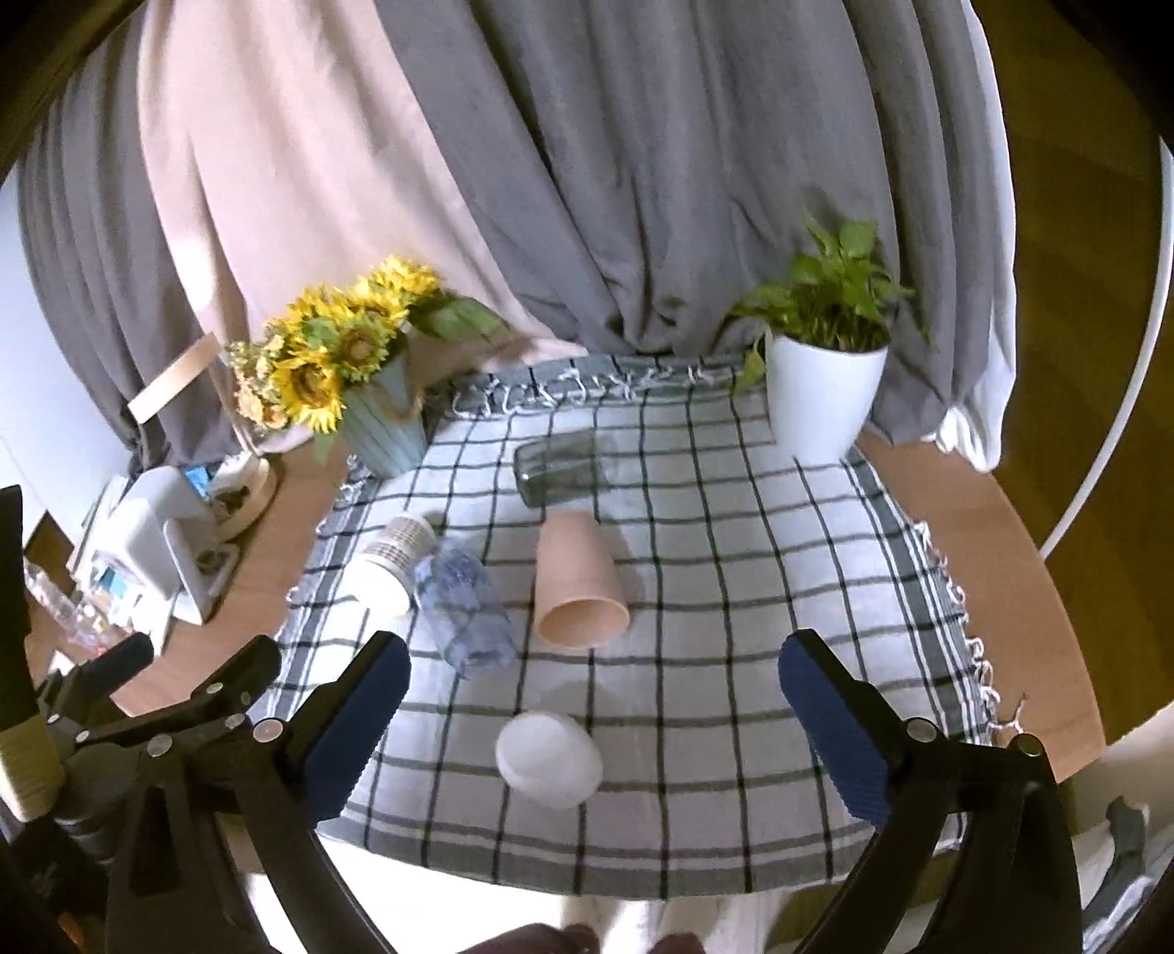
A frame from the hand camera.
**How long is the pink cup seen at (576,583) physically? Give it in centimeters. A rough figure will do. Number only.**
12

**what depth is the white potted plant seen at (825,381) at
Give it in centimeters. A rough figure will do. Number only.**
40

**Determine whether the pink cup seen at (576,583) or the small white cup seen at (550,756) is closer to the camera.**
small white cup

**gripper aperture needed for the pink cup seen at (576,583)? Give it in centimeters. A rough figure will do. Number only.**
7

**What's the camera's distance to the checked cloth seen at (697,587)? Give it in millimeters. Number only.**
398

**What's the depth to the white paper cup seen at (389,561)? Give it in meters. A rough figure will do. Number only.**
0.39

